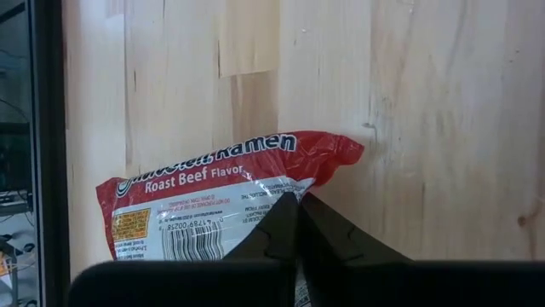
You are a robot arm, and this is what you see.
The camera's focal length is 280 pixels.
Q1. Q: distance between the point at 316,59 and the point at 90,150 (m)?
A1. 0.210

Q2. How far does the camera sit from the point at 316,59 (m)?
A2. 0.128

Q3. How far back from the lens is the point at 300,124 (m)?
A3. 0.133

